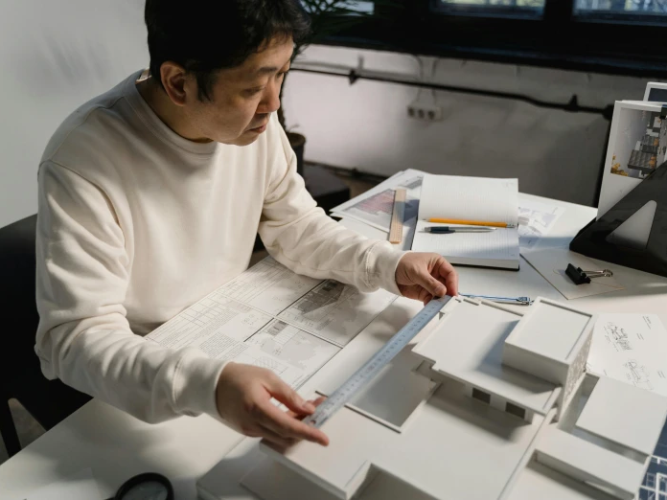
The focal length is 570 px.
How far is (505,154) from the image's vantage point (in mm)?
2502

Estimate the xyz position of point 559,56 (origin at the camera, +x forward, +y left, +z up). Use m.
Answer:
(2.27, -0.90, 0.77)

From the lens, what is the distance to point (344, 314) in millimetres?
1007

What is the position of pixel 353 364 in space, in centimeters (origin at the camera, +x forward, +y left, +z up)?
(88, -3, -18)

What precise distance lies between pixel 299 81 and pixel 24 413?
6.66 ft

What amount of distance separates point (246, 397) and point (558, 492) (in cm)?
37

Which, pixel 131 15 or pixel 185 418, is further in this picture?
pixel 131 15

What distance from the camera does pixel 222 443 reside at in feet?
2.49

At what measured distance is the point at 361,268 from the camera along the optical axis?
1042mm

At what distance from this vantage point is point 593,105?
2.20 m

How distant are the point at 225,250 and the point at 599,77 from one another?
1717 mm

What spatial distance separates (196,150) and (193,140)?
0.02 m

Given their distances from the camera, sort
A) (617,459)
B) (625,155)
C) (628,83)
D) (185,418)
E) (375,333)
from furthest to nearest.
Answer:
1. (628,83)
2. (625,155)
3. (375,333)
4. (185,418)
5. (617,459)

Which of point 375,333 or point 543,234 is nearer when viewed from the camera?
point 375,333

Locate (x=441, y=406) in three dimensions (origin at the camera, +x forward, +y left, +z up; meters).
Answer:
(0.70, -0.13, -0.19)

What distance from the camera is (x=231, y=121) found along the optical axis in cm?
87

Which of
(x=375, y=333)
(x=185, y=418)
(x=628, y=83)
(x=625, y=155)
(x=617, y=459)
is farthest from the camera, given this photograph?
(x=628, y=83)

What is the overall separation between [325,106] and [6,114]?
5.01 feet

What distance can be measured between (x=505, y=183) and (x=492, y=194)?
0.08 m

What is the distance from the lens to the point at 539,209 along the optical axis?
4.74 ft

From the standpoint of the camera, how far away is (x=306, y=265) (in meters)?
1.13

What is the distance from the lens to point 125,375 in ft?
2.44

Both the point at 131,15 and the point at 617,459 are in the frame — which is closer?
the point at 617,459
